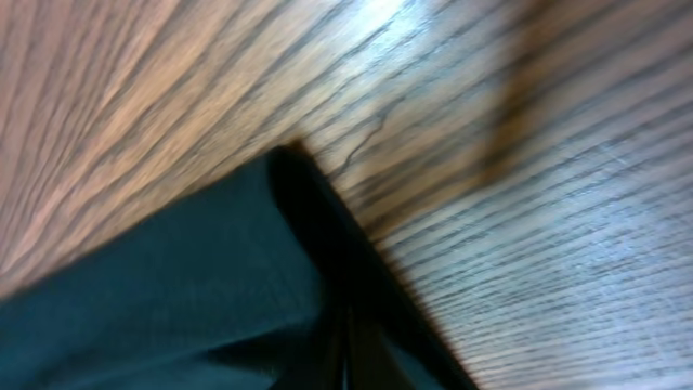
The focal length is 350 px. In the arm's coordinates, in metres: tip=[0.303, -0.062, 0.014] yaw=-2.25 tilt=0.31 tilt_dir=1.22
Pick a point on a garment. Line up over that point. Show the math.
Garment: at (239, 296)
Where the gripper would land: (363, 269)
Error right in the image: about -0.047 m
Error up in the image: about -0.023 m
Image right, in the arm's axes = (cos(yaw), sin(yaw)) = (cos(-2.25), sin(-2.25)) = (-0.628, -0.778)
Image up, in the arm's axes = (-sin(yaw), cos(yaw)) = (0.778, -0.628)
Move = error right * image right + error up * image up = -0.047 * (-0.628, -0.778) + (-0.023) * (0.778, -0.628) = (0.012, 0.051) m
Goal = tip + move = (0.303, -0.062) + (0.012, 0.051) = (0.315, -0.011) m
Length of the move = sqrt(0.012^2 + 0.051^2) = 0.052 m
Lined up before the move (within 0.02 m)? 0.052 >= 0.02, so no
